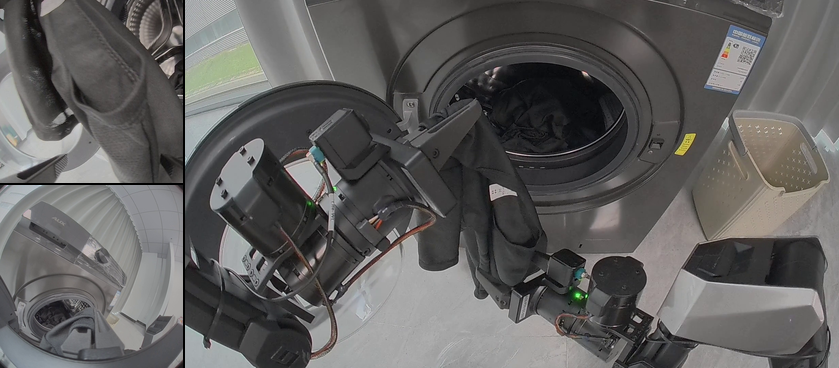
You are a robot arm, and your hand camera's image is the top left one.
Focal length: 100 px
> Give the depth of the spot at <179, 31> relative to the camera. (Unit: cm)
27.3 centimetres
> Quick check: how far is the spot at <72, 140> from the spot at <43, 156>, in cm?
14.0 centimetres
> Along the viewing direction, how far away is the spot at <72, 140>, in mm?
289 millimetres
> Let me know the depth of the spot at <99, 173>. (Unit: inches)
18.8 inches
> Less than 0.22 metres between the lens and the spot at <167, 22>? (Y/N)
N
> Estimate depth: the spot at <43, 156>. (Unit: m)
0.305 metres
